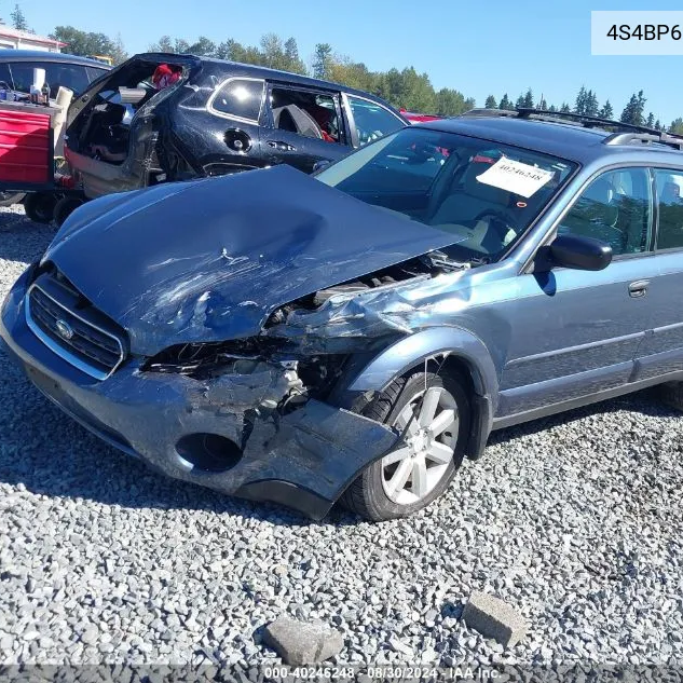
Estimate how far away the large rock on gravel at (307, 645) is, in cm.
274.8
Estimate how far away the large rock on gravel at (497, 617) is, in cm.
303.3
